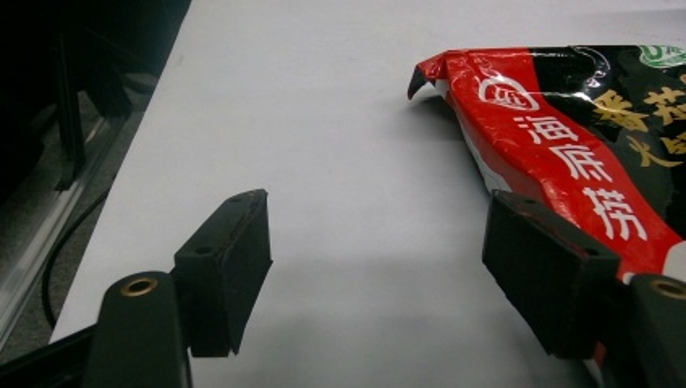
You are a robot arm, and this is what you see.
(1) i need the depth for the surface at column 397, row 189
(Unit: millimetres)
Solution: The surface at column 397, row 189 sits about 155 mm away.
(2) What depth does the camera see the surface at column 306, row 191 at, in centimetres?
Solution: I'd estimate 16 cm.
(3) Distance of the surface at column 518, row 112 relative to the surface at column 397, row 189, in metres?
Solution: It comes to 0.06 m.
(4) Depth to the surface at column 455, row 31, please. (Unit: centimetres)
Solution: Approximately 25 cm.
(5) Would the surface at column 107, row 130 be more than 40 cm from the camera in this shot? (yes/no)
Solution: yes
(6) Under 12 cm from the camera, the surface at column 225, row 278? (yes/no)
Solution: yes
